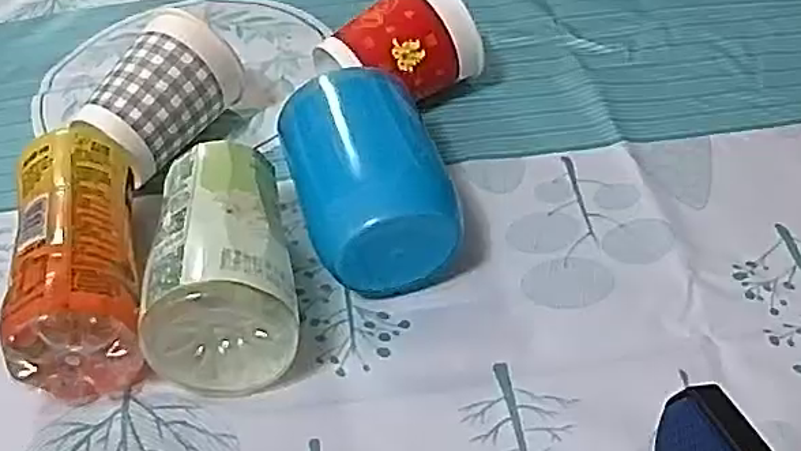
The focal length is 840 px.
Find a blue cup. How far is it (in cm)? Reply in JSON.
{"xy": [375, 192], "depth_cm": 45.5}
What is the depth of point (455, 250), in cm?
50.3
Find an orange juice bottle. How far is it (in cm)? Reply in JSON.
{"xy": [71, 285], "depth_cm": 41.9}
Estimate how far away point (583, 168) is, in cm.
54.4
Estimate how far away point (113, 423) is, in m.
0.437
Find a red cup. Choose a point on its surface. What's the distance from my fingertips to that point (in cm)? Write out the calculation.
Where the fingertips would meet: pixel (314, 391), depth ≈ 12.9 cm
Red cup: pixel (420, 33), depth ≈ 57.0 cm
Ahead = object depth − fingertip depth = 57.0 − 12.9 = 44.1 cm
Right of the fingertips ≈ 7.7 cm
Down from the fingertips ≈ -12.5 cm
Straight-line distance = √(ahead² + right² + down²) = √(44.1² + 7.7² + (-12.5)²) = 46.5 cm
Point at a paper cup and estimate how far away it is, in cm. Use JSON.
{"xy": [177, 76], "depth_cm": 57.0}
